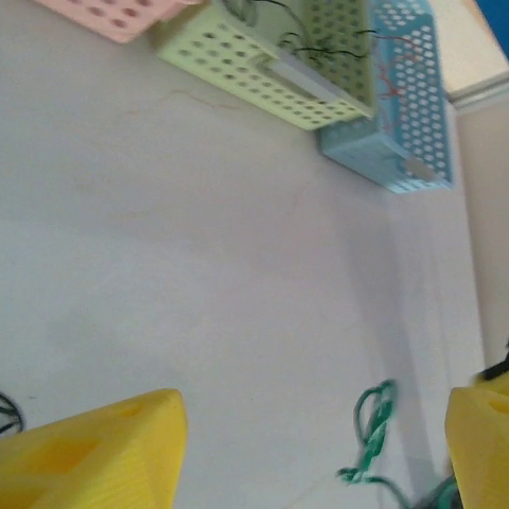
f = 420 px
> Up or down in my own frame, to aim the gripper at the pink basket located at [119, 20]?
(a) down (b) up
b
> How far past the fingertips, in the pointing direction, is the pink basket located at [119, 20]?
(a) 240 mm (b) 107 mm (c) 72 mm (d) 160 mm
a
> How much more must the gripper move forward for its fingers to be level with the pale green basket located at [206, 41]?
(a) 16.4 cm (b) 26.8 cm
b
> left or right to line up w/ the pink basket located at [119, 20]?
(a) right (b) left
b
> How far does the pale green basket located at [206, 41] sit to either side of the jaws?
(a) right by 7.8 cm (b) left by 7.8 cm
b
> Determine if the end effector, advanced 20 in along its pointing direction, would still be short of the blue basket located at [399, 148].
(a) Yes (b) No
b
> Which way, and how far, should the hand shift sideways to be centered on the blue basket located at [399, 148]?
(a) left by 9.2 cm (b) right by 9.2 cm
b
